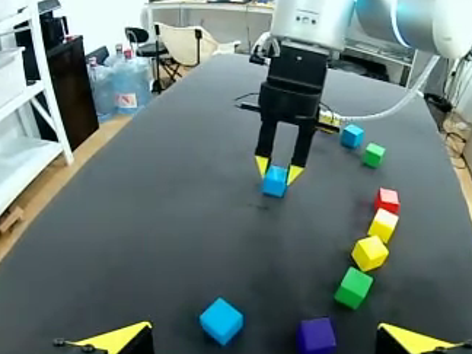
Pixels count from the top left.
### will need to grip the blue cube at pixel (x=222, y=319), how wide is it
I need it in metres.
0.035 metres, roughly.

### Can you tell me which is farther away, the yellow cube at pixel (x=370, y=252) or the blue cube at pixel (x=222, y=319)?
The yellow cube, it's more distant.

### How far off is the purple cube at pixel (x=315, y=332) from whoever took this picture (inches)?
The camera is 10.9 inches from the purple cube at pixel (x=315, y=332).

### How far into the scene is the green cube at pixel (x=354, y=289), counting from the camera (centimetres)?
Estimated at 31.5 centimetres.

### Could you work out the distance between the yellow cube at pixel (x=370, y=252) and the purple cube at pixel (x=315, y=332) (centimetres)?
Estimated: 12.7 centimetres.

